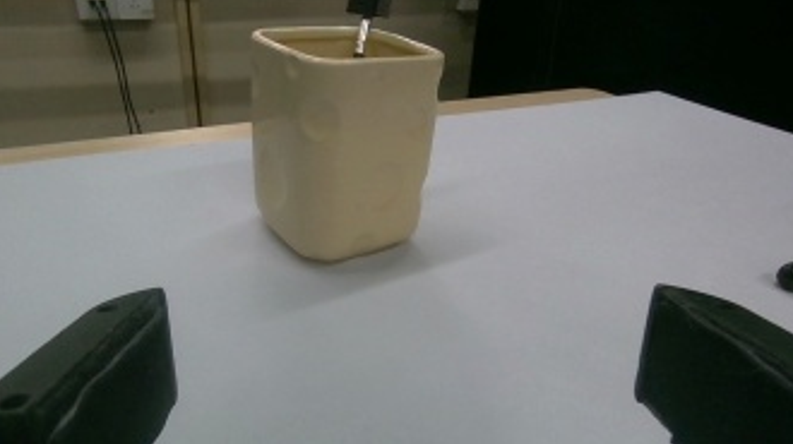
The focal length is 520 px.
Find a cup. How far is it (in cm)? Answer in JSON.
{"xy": [344, 109], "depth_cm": 23.7}
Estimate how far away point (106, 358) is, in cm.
6.8
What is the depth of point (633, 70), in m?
1.244
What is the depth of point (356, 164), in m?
0.257
